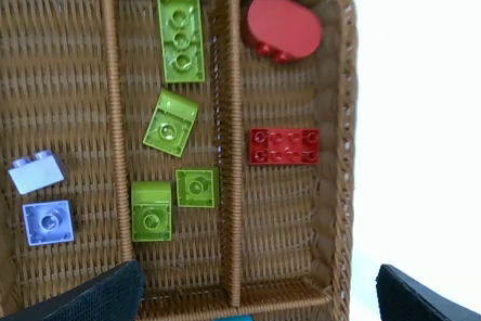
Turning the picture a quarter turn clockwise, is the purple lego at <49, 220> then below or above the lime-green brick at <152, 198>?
above

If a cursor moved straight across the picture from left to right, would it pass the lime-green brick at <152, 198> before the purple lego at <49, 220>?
no

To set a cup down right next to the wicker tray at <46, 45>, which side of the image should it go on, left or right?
left

